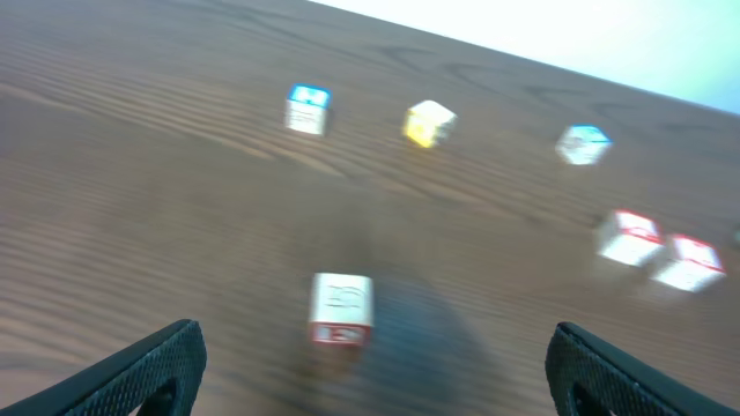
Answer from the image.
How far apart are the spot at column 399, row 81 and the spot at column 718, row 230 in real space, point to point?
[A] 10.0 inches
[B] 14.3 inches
[B] 14.3 inches

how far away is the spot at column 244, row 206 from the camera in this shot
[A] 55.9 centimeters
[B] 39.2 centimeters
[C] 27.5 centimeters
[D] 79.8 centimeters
[C] 27.5 centimeters

